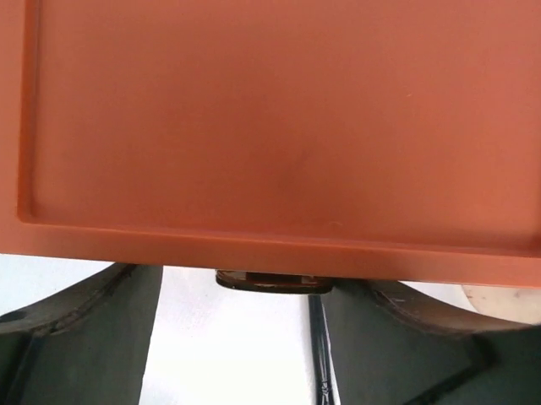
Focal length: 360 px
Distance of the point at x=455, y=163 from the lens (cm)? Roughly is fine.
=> About 9 centimetres.
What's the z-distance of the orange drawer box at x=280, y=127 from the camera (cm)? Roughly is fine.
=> I'd estimate 9 centimetres.
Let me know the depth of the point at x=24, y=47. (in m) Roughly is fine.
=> About 0.08 metres from the camera.
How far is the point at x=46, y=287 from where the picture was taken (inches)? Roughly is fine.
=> Maybe 12 inches.
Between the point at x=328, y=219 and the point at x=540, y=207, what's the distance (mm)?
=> 53 millimetres or so.
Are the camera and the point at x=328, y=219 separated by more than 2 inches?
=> Yes
